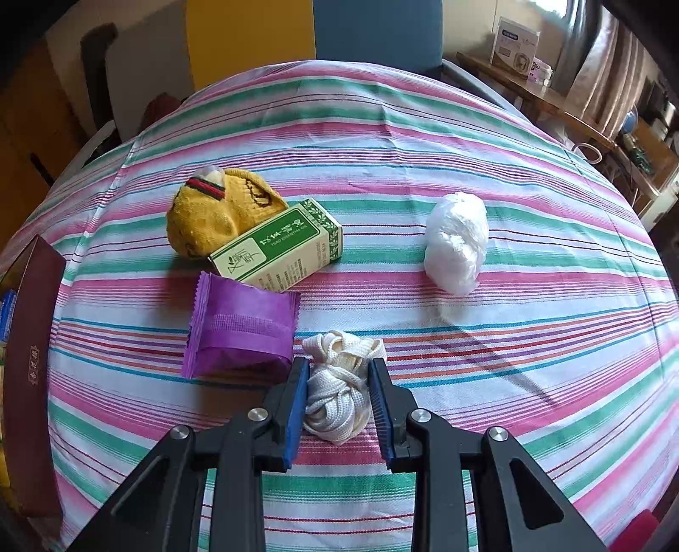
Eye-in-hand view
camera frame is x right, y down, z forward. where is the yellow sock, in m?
(-0.073, -0.046, 0.131)
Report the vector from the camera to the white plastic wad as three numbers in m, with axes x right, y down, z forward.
(0.066, -0.030, 0.130)
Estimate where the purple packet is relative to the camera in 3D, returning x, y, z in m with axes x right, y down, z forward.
(-0.042, 0.015, 0.109)
